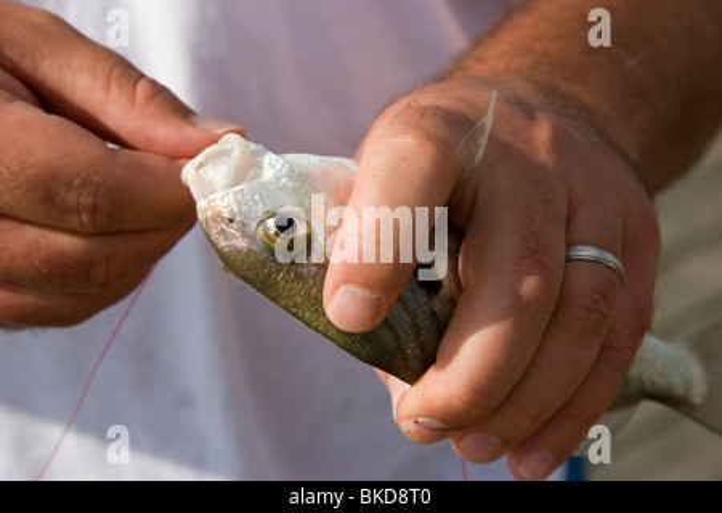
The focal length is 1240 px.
| estimated 3D distance, the silver wedding ring at (596, 257) to the fish at (422, 311) | 60 mm |
| the silver wedding ring estimated length | 19 mm |
| the fish len | 183 mm |
